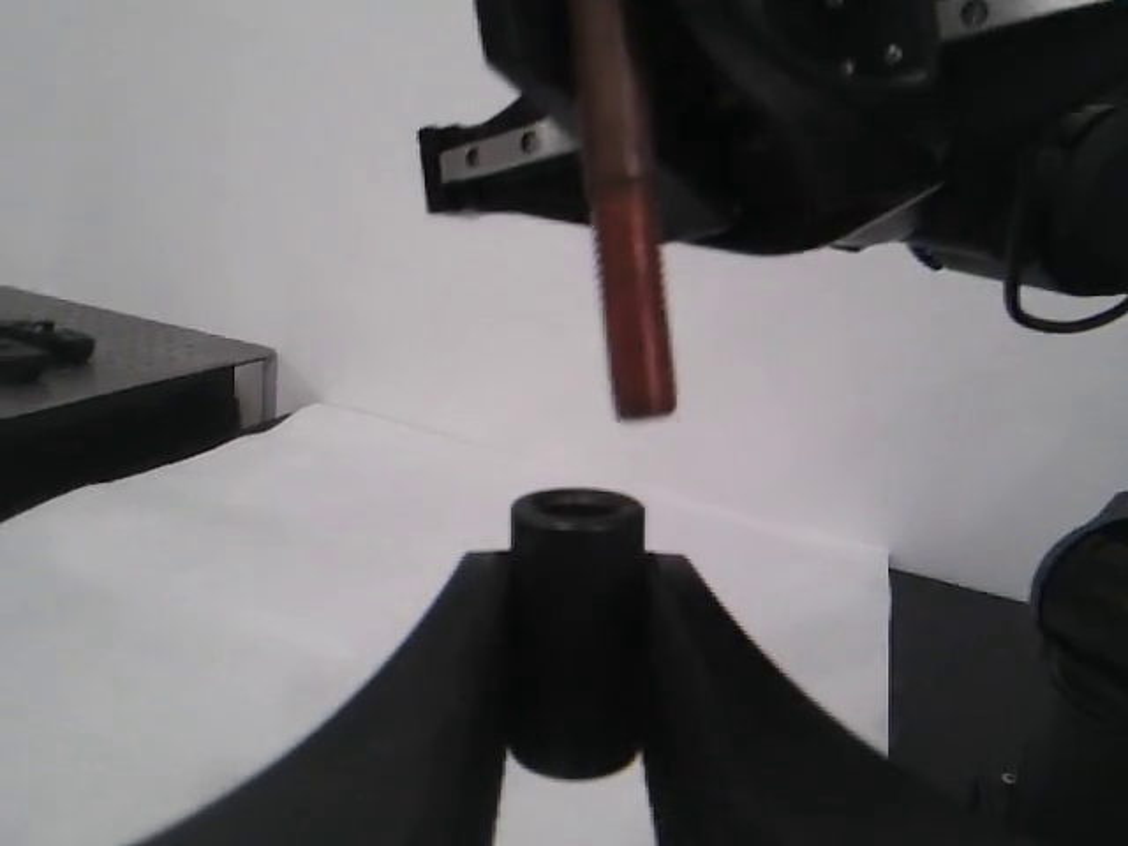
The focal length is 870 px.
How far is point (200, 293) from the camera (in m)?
0.93
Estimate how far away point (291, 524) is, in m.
0.67
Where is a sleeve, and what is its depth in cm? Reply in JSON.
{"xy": [577, 637], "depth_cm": 10.6}
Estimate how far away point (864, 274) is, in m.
0.73
